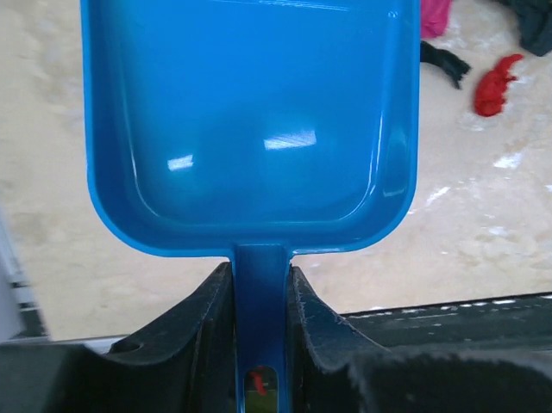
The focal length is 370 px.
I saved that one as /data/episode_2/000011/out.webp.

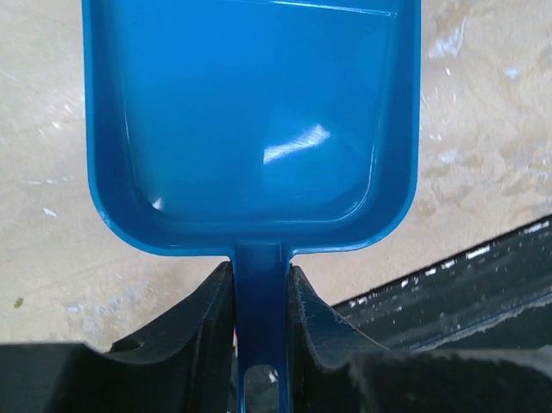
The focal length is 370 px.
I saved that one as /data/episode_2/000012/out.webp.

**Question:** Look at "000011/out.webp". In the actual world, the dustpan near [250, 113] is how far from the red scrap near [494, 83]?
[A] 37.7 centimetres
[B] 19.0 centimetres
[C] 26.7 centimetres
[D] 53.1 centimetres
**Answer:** [C] 26.7 centimetres

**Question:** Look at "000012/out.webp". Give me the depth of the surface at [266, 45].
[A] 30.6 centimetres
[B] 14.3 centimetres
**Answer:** [B] 14.3 centimetres

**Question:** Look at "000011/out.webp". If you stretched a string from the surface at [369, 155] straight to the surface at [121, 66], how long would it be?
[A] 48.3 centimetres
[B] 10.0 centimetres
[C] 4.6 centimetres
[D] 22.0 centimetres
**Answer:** [B] 10.0 centimetres

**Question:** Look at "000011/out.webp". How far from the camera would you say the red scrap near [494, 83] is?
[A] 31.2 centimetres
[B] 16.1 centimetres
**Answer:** [A] 31.2 centimetres

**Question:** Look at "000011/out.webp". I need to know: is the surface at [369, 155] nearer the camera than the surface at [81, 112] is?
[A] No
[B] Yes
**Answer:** [B] Yes

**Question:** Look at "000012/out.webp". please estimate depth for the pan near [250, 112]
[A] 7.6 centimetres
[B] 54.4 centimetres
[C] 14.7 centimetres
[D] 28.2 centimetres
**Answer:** [C] 14.7 centimetres

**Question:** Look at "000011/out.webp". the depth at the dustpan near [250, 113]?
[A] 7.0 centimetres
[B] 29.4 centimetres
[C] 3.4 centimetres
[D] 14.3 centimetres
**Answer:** [D] 14.3 centimetres

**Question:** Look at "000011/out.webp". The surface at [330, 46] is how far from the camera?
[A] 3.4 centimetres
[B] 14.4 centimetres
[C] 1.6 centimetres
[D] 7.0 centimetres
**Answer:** [B] 14.4 centimetres

